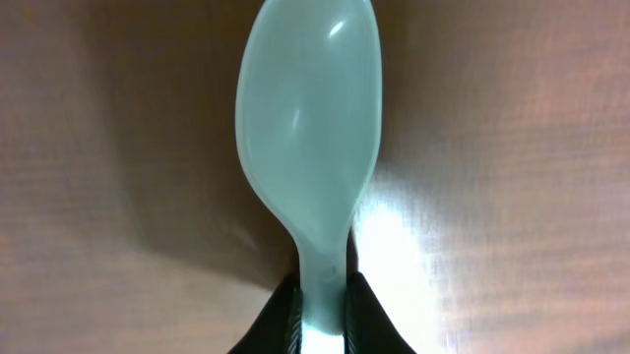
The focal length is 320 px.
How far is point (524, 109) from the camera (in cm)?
8.1
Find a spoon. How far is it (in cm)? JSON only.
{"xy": [309, 94], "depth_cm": 7.1}
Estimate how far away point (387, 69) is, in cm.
7.5
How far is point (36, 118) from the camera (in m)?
0.07
